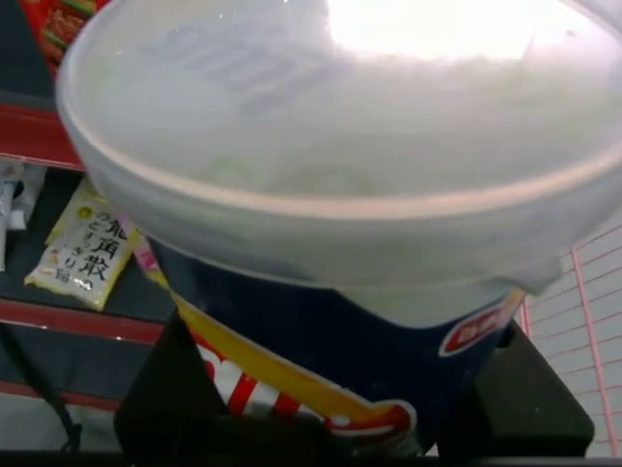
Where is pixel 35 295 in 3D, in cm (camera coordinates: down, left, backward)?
(9.3, 41.8, -62.1)

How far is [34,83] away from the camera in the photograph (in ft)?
0.945

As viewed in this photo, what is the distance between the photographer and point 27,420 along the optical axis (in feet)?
3.097

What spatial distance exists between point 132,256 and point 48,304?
0.138 metres

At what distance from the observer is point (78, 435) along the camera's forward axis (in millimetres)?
940

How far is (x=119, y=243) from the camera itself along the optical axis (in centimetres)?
65.9

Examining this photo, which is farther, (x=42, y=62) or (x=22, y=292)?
(x=22, y=292)

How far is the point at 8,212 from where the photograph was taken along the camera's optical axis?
2.132 ft

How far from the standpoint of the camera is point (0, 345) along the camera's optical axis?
37.42 inches

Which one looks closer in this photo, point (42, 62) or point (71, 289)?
point (42, 62)

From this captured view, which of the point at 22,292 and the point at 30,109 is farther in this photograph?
the point at 22,292

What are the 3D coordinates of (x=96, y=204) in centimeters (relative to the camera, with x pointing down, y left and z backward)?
(-4.8, 35.7, -68.5)

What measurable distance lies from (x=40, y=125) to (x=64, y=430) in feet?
3.029

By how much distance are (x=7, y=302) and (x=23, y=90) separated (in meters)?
0.474

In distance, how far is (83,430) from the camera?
950 millimetres

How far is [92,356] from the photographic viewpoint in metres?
0.961

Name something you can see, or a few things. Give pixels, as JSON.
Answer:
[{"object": "blue can", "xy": [307, 344]}]

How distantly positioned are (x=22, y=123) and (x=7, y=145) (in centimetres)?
2.5
